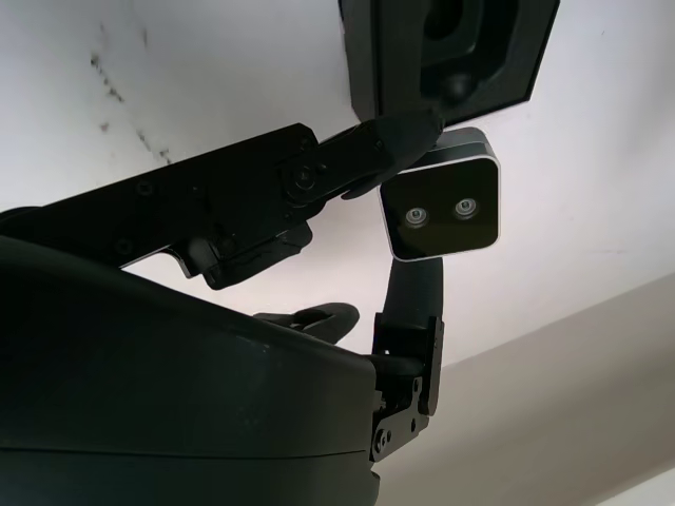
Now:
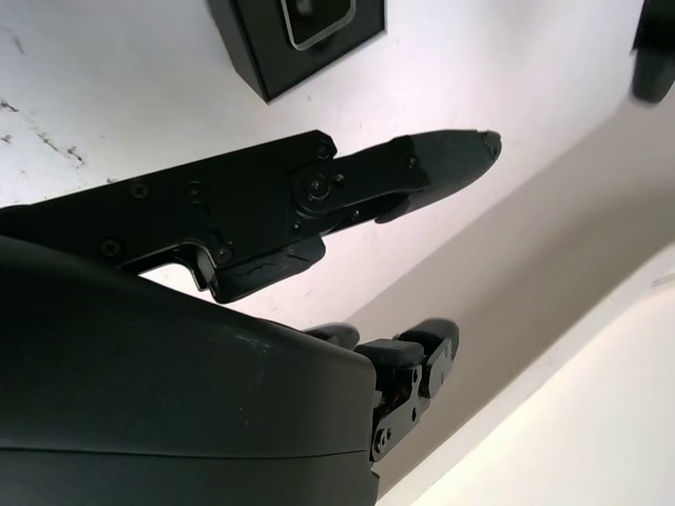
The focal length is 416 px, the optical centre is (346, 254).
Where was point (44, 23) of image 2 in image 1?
[175, 21]
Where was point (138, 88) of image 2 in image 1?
[247, 103]
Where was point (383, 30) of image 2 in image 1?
[526, 101]
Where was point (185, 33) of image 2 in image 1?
[310, 58]
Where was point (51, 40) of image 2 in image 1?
[176, 38]
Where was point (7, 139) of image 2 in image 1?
[105, 127]
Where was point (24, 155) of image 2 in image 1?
[116, 146]
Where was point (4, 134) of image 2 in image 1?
[104, 122]
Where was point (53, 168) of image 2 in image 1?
[139, 165]
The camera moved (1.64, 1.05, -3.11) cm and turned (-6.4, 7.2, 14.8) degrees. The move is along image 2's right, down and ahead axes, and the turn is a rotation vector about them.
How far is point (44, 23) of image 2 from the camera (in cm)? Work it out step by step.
In image 1: (175, 21)
Lens distortion: small
Without the rotation = (175, 21) rotated by (6.4, -7.2, -14.8) degrees = (25, 3)
Parallax in y = 3 − 23 = -20 px
Pixels from centre = 3 − 254 = -251 px
Depth = (focal length × move down − pixels from centre × move ahead) ÷ parallax = (416 × 1.05 − (-251) × (-3.11)) ÷ (-20) = (436.8 − 780.61) ÷ (-20) = -343.81 ÷ (-20) = 17.2 cm
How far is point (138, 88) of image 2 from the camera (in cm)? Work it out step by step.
In image 1: (247, 103)
Lens distortion: small
Without the rotation = (247, 103) rotated by (6.4, -7.2, -14.8) degrees = (139, 81)
Parallax in y = 81 − 88 = -7 px, too small to triangulate
Depth by eye ≈ 21.1 cm
